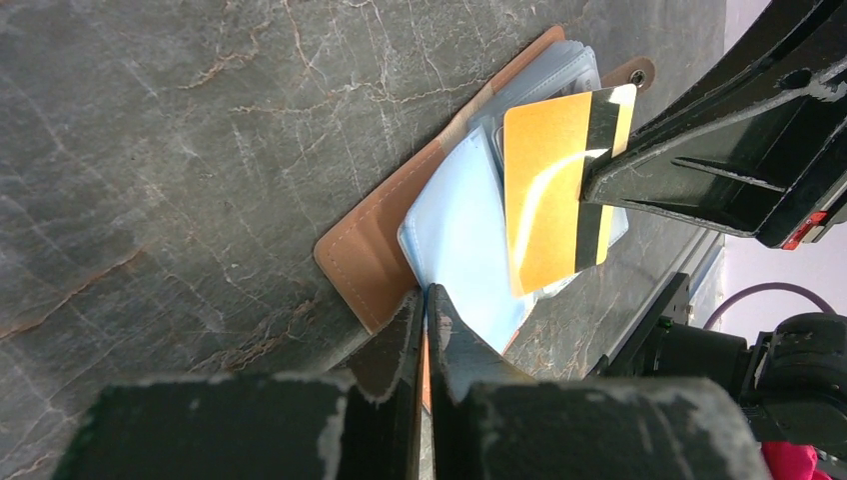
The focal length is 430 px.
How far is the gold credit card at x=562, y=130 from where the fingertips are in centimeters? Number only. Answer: 8.0
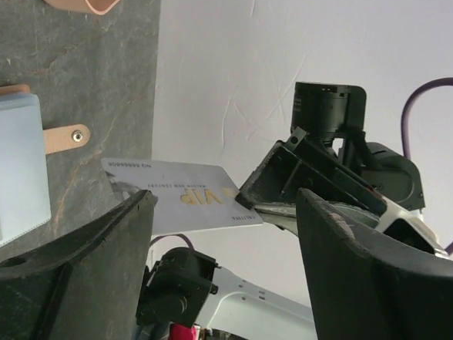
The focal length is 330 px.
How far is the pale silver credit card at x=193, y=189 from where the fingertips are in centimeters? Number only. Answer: 4.2
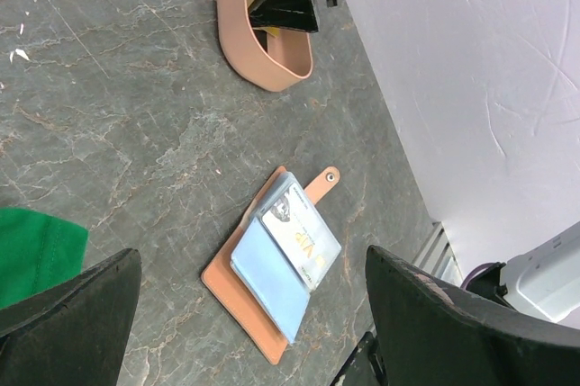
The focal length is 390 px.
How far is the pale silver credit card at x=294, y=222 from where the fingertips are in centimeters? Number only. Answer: 20.7
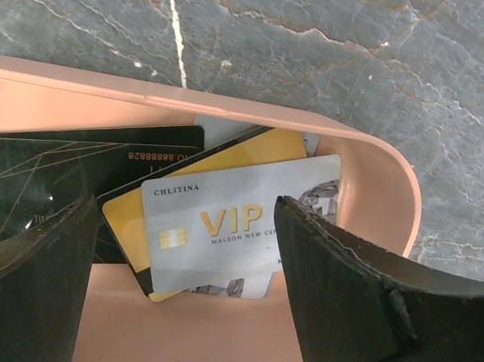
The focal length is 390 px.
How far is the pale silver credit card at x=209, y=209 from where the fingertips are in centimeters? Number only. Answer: 1.7
